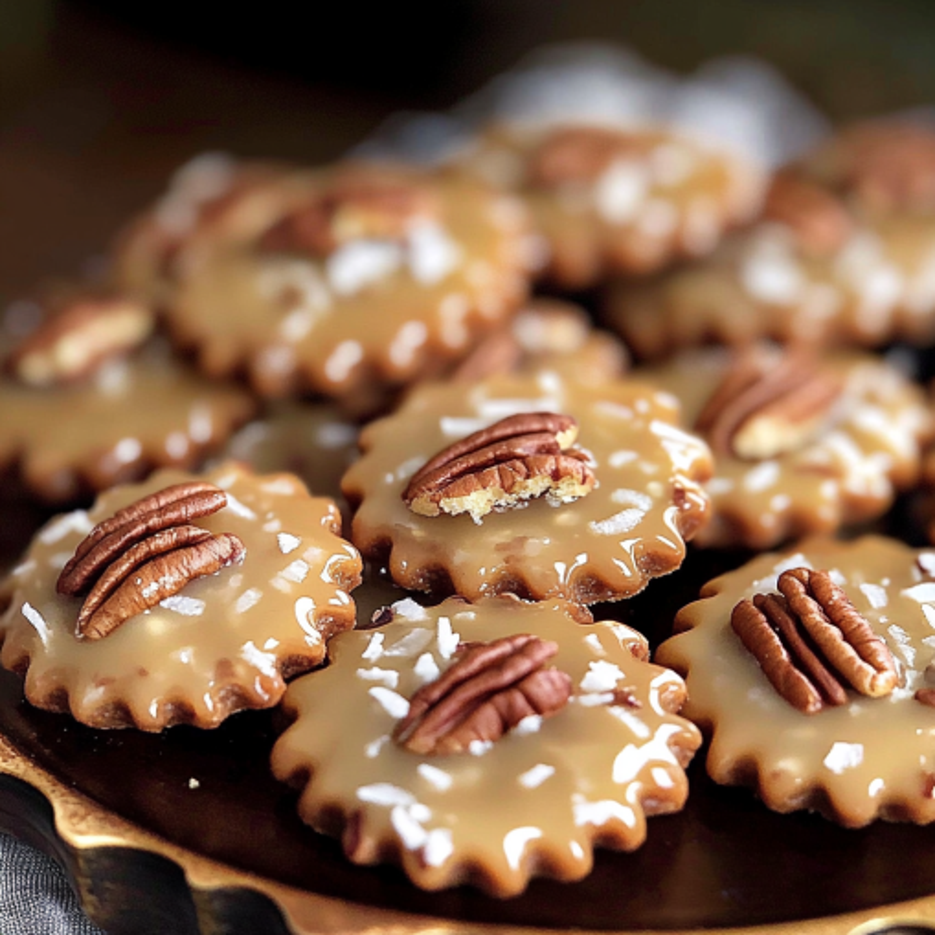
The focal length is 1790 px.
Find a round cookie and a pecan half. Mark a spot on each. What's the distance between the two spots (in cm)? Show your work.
Round cookie: pixel (485, 744), depth ≈ 25.8 cm
Pecan half: pixel (504, 469), depth ≈ 28.7 cm
Offset in the image plane ≈ 4.0 cm
Depth offset = 28.7 - 25.8 = 2.9 cm
Distance = √(offset in the image plane² + depth offset²) = √(4.0² + 2.9²) = 4.9 cm
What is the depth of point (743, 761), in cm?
26.6
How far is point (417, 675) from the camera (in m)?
0.268
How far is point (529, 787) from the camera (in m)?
0.255
